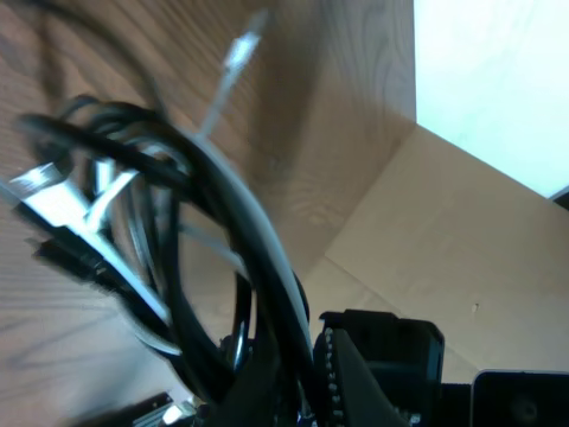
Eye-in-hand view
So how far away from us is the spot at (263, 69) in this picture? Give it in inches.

Around 14.5 in

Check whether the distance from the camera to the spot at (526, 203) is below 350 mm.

No

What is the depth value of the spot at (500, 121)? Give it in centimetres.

Around 69.0 cm

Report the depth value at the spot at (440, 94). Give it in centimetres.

Around 74.4 cm

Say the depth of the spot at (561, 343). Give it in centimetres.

Around 80.1 cm

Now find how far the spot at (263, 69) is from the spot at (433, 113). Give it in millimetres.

Around 603 mm

